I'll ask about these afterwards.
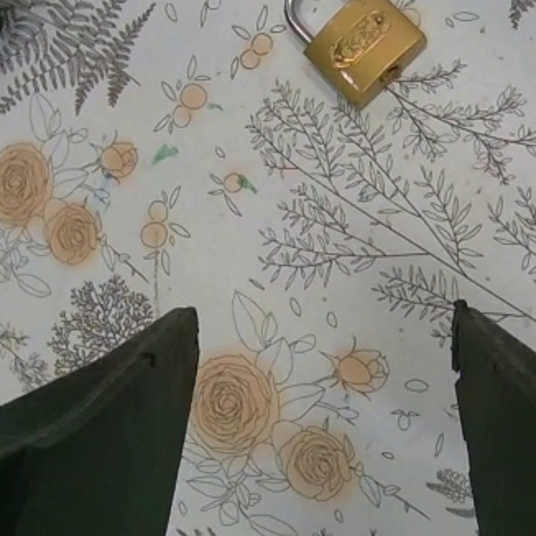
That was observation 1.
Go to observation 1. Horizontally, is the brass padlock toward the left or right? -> right
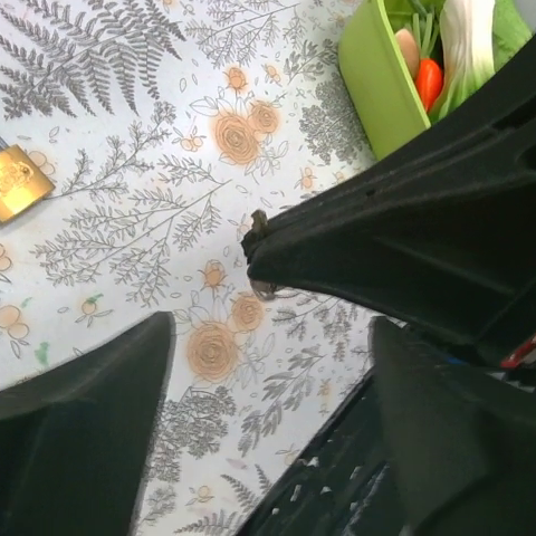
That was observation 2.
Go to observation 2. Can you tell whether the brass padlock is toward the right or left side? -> left
